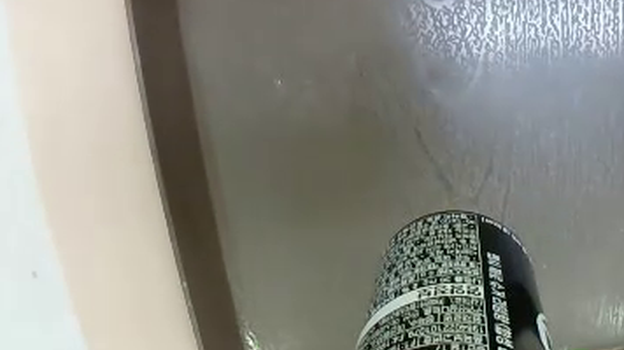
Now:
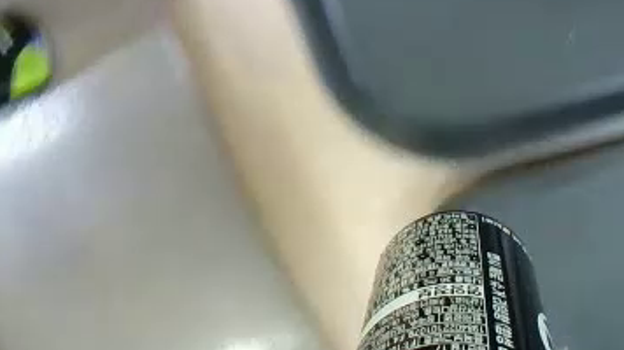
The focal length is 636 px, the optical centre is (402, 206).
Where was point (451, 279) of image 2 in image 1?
moved
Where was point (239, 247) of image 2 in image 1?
out of view
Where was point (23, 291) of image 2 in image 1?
[325, 141]
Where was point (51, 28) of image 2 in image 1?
out of view
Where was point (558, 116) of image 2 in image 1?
out of view
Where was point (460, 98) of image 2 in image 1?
out of view
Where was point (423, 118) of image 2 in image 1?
out of view
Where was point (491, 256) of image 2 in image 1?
on the gripper
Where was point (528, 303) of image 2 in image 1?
on the gripper
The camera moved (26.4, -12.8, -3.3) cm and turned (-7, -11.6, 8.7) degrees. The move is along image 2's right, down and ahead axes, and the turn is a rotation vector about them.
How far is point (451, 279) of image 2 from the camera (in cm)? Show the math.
Match in image 1: it moved, so can't triangulate
Depth by eye ≈ 15.1 cm
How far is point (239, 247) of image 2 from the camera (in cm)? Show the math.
Match in image 1: out of view, so can't triangulate
Depth by eye ≈ 32.2 cm
